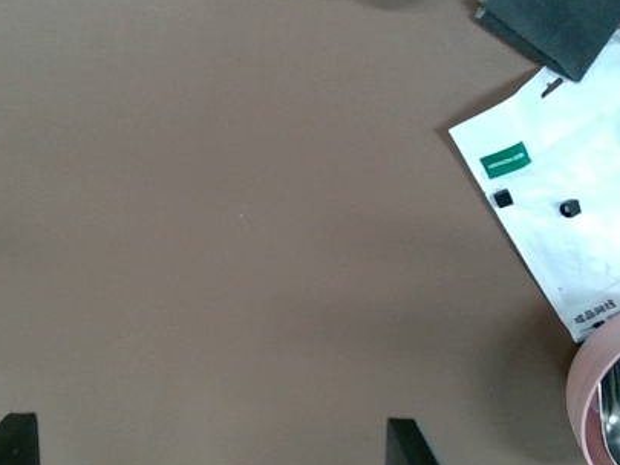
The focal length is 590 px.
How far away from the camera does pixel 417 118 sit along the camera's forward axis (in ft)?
1.815

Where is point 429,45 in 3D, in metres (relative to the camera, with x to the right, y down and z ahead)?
(0.106, -0.168, 0.536)

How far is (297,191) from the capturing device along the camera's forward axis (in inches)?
22.16

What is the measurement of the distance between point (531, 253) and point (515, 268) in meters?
0.022

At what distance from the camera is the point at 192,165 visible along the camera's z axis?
54.6 cm

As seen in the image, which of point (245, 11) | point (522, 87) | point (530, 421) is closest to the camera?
point (245, 11)

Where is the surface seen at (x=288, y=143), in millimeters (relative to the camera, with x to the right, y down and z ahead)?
(-21, -83, 549)

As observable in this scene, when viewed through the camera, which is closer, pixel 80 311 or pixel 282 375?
pixel 80 311

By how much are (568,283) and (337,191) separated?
249mm

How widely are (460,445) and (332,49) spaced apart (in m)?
0.437

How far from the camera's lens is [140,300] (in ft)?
1.901

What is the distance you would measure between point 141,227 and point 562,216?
1.323 ft

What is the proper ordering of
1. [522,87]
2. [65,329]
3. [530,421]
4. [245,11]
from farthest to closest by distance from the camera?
[530,421], [65,329], [522,87], [245,11]

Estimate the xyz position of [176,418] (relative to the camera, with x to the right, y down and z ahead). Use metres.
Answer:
(-0.142, 0.196, 0.620)

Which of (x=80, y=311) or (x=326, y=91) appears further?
(x=80, y=311)

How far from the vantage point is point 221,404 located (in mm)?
620

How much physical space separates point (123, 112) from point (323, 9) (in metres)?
0.202

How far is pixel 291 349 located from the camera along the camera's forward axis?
609 millimetres

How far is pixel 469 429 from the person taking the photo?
0.653 metres

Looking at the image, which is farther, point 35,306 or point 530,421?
point 530,421

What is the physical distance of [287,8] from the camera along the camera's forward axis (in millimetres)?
515

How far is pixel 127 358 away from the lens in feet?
1.957

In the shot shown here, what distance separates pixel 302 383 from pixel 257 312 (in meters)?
0.092
